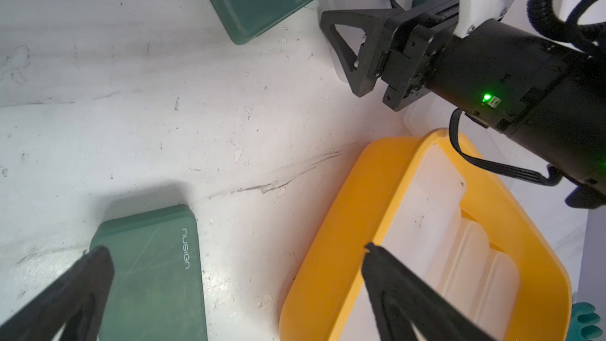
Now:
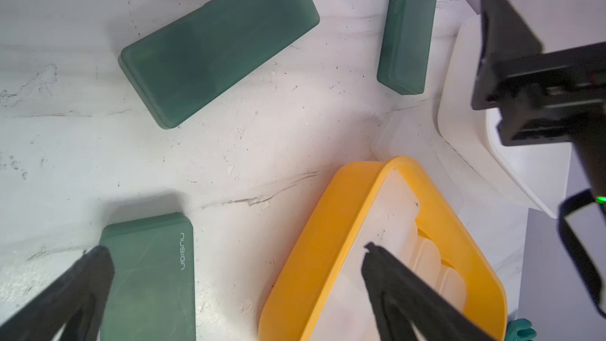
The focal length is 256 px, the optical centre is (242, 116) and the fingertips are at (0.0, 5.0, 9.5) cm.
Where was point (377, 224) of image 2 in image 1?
[414, 208]
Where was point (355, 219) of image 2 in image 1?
[388, 204]
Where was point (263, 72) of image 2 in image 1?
[272, 37]
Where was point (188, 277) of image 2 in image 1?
[194, 276]
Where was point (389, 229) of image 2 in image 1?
[428, 213]
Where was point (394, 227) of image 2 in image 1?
[434, 211]
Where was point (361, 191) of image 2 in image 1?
[395, 171]
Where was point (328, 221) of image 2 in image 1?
[355, 207]
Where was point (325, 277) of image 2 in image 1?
[355, 268]
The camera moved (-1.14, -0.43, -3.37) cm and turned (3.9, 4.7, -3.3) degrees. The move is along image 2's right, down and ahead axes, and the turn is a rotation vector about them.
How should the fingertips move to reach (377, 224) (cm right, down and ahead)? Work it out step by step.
Same point in image 1: (414, 208)
Lens distortion: small
With the camera's turn undone = (414, 208) rotated by (-3.9, -4.7, 3.3) degrees = (383, 232)
Parallax in y = 232 - 224 = 8 px, too small to triangulate
Depth by eye: about 25.9 cm
Right of the camera: about 13.6 cm
Down from the camera: about 10.3 cm
Offset = (right, down, depth) - fingertips = (13.6, 10.3, 25.9) - (0.0, 5.0, 9.5) = (13.6, 5.3, 16.4) cm
Between the fingers? no
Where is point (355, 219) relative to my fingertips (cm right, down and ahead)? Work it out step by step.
Same point in image 1: (388, 204)
Lens distortion: small, but non-square pixels can throw off triangulation
Depth by eye: about 22.9 cm
Right of the camera: about 10.1 cm
Down from the camera: about 8.7 cm
Offset = (right, down, depth) - fingertips = (10.1, 8.7, 22.9) - (0.0, 5.0, 9.5) = (10.1, 3.7, 13.4) cm
Between the fingers? no
